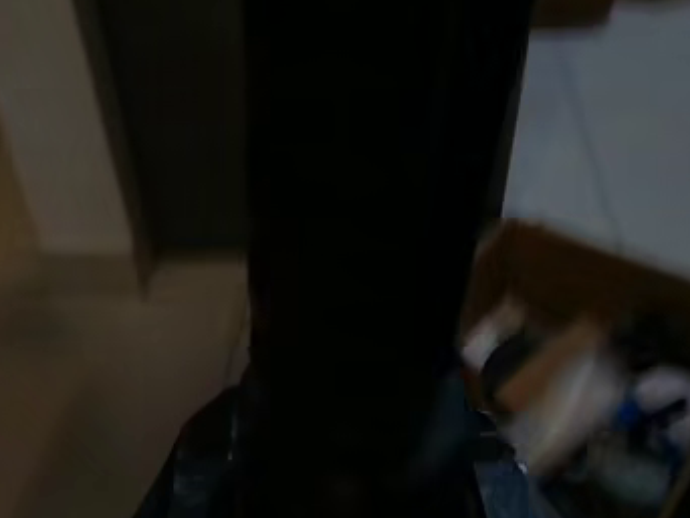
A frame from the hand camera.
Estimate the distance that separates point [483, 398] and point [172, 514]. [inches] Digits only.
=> 29.9
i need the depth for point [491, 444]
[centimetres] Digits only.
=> 8.3
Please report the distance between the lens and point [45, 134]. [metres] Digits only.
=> 0.863
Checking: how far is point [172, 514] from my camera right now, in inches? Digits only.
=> 3.0
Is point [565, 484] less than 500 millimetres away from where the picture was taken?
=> No
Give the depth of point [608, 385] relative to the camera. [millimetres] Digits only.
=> 723
